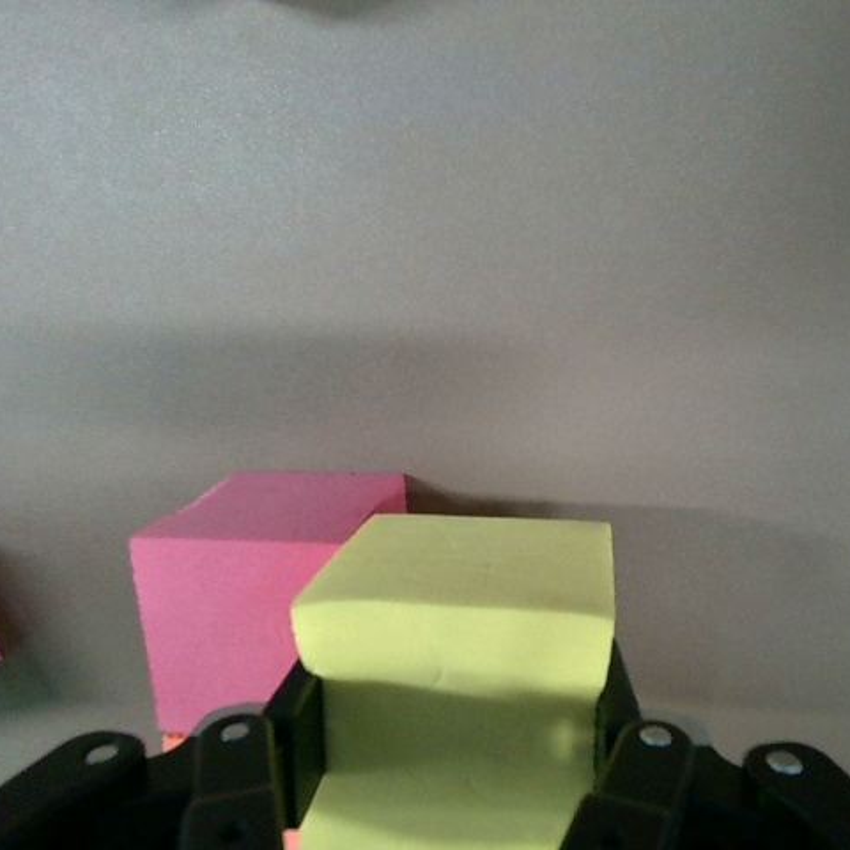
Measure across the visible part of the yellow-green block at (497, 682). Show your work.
True size ≈ 5.6 cm
Endpoints: (326, 682), (602, 682)
Apparent size = 602 − 326 = 276 px
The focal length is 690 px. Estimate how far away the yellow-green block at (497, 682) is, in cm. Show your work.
Depth = focal length × true size ÷ apparent size = 690 × 5.6 ÷ 276 = 14.0 cm
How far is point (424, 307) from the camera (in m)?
0.215
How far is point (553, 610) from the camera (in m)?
0.134
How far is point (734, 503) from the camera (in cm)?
22.0
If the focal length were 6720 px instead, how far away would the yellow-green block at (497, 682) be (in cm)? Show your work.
Depth = focal length × true size ÷ apparent size = 6720 × 5.6 ÷ 276 = 136.3 cm
